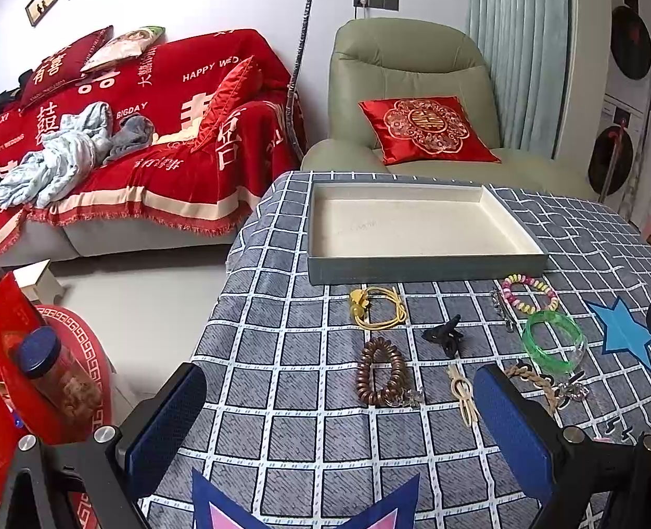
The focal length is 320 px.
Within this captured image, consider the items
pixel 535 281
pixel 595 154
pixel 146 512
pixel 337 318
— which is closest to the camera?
pixel 146 512

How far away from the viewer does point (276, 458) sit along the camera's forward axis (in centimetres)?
19.3

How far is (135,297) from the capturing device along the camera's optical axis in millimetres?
1149

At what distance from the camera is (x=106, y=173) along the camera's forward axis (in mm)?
1004

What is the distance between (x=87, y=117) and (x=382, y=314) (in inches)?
67.90

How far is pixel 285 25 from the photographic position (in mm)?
1406

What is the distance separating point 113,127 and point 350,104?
1.216m

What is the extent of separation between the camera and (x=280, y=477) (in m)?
0.182

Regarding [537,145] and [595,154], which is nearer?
[537,145]

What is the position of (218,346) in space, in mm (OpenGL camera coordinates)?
(-96, -73, -270)

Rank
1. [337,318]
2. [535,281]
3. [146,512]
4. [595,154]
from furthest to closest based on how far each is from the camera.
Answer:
[595,154]
[535,281]
[337,318]
[146,512]

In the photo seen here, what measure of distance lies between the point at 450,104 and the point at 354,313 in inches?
45.39

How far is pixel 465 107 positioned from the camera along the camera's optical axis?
3.928 ft

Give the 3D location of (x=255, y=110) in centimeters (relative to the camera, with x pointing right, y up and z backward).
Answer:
(-22.0, 47.8, -90.2)

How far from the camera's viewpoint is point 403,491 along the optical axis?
16.8 cm

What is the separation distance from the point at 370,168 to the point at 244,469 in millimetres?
788

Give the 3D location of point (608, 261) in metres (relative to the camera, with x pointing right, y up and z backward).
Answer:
(0.439, 0.008, -0.357)

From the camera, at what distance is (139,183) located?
3.201ft

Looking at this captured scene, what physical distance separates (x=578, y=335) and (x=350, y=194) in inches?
15.11

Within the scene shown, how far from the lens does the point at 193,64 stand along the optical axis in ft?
4.209

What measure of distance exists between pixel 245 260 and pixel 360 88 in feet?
3.673

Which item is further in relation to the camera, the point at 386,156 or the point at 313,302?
the point at 386,156

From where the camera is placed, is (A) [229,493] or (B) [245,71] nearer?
(A) [229,493]
